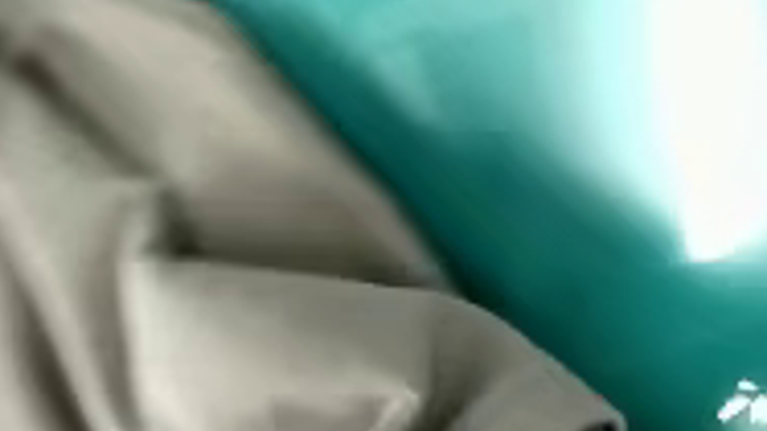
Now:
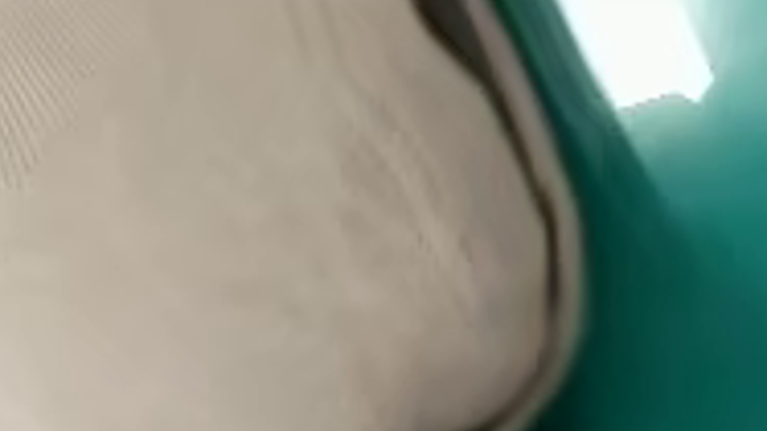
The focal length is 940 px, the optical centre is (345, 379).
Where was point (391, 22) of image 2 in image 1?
out of view
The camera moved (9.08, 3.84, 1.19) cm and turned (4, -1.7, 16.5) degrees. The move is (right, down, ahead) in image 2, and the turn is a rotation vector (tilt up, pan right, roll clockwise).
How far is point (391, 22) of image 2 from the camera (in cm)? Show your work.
Match in image 1: out of view, so can't triangulate
Depth by eye ≈ 12.9 cm
